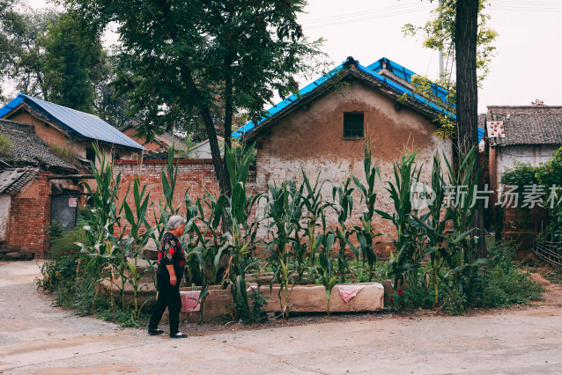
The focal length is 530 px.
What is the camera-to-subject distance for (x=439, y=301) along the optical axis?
8655 mm

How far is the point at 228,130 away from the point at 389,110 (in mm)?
4914

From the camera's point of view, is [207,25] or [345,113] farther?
[345,113]

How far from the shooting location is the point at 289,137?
51.6 ft

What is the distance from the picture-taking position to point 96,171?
28.6 ft

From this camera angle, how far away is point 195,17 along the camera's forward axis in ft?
40.8

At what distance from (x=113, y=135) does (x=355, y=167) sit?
19.9m

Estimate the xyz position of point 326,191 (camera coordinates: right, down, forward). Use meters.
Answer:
(1.33, 0.12, 15.68)

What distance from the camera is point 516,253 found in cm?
1418

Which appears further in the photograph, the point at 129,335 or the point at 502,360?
the point at 129,335

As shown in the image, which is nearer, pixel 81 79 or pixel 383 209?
pixel 383 209

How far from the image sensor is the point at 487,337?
22.7 feet

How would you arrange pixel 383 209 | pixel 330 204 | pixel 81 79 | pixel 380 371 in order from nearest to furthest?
pixel 380 371, pixel 330 204, pixel 383 209, pixel 81 79

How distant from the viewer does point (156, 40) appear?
12.4 metres

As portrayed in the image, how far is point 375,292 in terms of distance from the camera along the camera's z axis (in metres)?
8.18

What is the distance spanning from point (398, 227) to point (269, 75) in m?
6.32

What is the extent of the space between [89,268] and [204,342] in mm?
3059

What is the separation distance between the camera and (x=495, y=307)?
8.85 metres

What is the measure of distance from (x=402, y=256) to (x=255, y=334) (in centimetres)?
278

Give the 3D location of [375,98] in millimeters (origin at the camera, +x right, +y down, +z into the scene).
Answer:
(2735, -2590, 15476)

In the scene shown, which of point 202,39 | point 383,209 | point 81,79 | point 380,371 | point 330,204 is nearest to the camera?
point 380,371

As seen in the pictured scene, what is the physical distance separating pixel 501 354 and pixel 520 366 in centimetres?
53

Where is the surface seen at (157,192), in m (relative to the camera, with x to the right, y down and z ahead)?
(-3.80, 0.15, 15.96)
